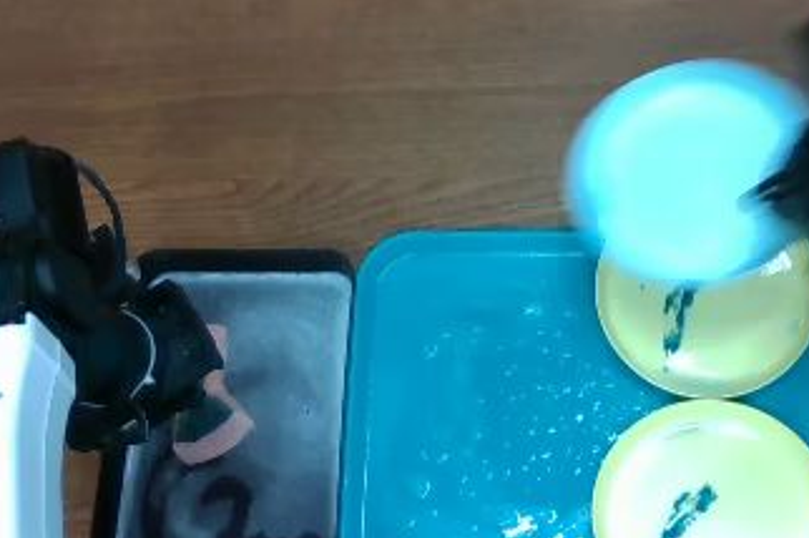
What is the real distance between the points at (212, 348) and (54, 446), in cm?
18.8
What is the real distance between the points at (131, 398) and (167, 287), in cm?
7.4
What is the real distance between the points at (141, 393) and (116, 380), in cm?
3.0
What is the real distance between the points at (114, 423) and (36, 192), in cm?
15.3
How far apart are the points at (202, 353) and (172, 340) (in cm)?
2.1
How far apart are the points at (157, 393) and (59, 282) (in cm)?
16.7
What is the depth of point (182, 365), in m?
0.687
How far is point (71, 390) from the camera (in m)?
0.528
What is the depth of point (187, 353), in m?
0.688
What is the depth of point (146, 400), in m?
0.681
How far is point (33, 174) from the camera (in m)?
0.602
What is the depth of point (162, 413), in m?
0.696
